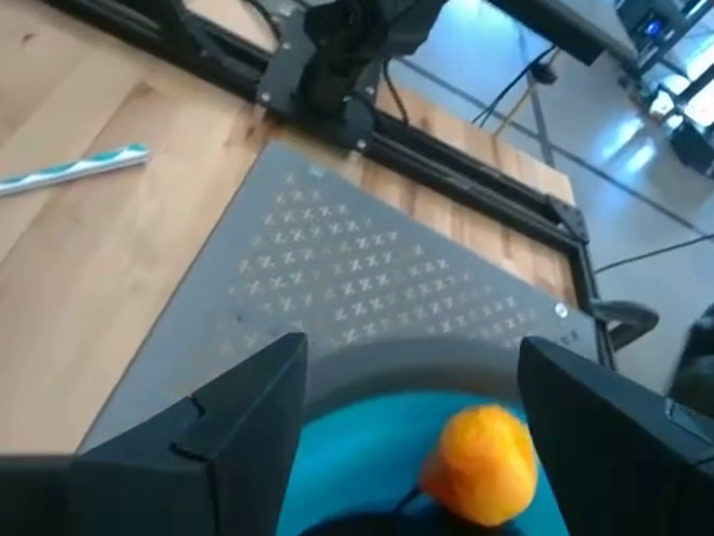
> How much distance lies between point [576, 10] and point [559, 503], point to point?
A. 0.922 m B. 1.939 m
A.
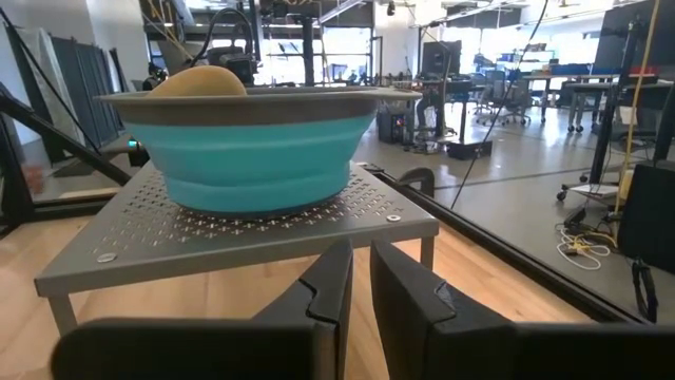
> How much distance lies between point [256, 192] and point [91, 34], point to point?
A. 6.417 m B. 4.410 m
A.
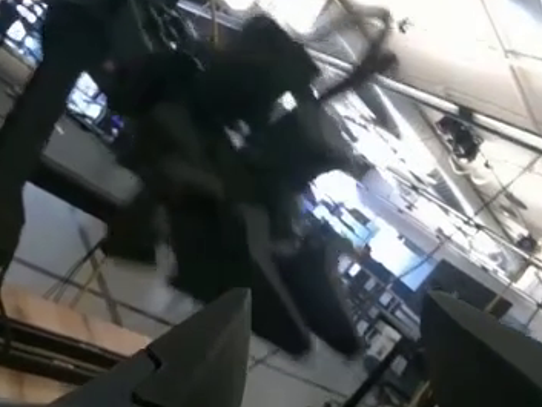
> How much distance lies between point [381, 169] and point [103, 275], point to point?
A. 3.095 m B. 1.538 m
A.
